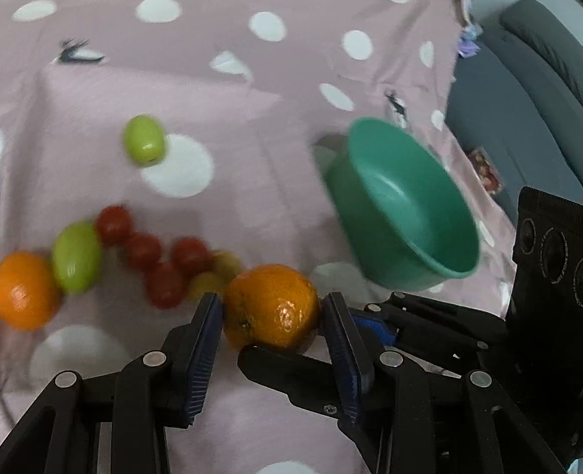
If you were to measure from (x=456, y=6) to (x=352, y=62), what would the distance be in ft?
1.209

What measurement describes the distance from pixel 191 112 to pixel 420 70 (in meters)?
0.571

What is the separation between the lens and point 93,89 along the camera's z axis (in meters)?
0.220

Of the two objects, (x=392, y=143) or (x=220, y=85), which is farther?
(x=392, y=143)

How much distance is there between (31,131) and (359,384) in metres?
0.272

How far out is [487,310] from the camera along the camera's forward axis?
44.0 centimetres

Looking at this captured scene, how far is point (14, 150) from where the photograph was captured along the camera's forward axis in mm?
150

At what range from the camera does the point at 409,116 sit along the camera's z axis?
2.028ft

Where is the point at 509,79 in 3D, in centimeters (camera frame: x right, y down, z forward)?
(70.0, -47.8, 69.9)

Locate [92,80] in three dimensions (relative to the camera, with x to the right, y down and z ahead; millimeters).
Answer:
(-186, -146, 218)

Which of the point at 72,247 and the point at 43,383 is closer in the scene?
the point at 43,383

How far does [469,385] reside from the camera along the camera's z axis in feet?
0.221

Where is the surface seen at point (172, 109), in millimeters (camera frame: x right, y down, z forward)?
(-118, -126, 272)

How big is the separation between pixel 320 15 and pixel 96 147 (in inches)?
20.32

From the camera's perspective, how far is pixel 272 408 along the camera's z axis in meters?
0.181

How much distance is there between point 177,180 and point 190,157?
0.102 feet

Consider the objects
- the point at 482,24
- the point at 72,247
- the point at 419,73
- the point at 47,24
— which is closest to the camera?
the point at 72,247

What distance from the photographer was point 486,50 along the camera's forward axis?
0.723m

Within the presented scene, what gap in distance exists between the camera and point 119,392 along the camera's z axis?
0.061m

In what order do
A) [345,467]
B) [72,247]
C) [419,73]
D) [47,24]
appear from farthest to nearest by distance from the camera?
[419,73] → [47,24] → [345,467] → [72,247]

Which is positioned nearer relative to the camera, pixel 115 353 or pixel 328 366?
pixel 328 366

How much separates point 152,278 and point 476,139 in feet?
2.662

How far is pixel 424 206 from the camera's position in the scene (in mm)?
401
